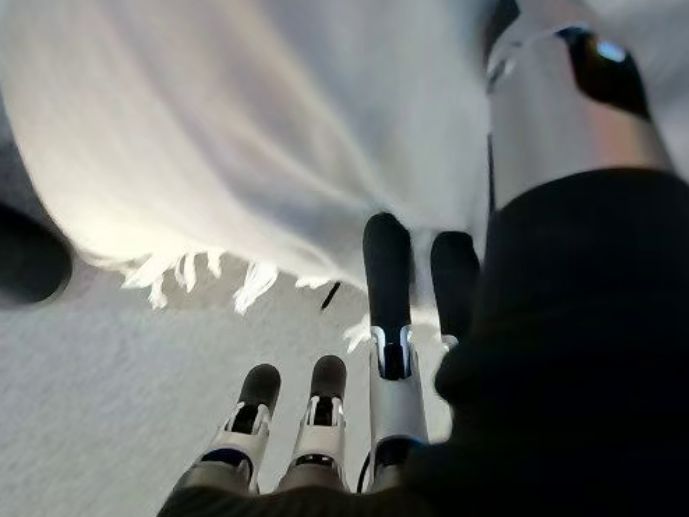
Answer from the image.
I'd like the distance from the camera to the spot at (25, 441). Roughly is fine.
That's 13 in.
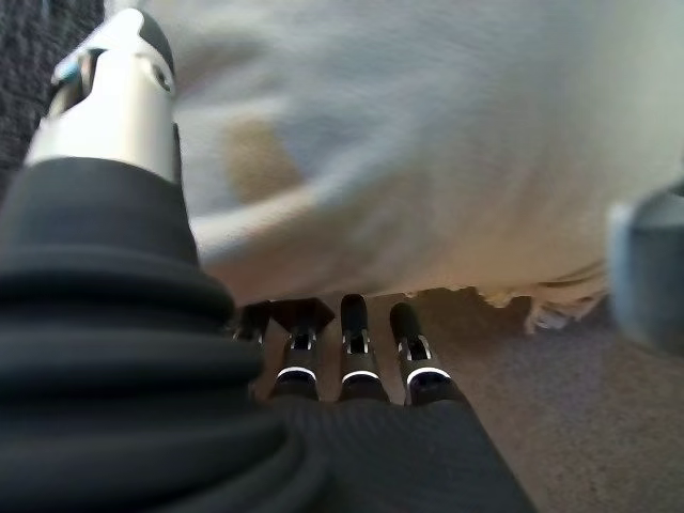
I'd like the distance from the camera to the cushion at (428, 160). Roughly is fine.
That's 5 in.
